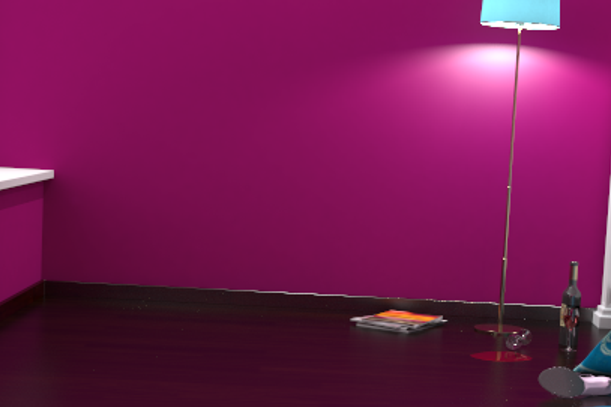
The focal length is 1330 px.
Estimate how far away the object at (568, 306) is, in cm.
491.0
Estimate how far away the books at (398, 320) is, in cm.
514.2
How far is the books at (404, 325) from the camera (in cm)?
515.1
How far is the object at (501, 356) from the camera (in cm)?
459.1
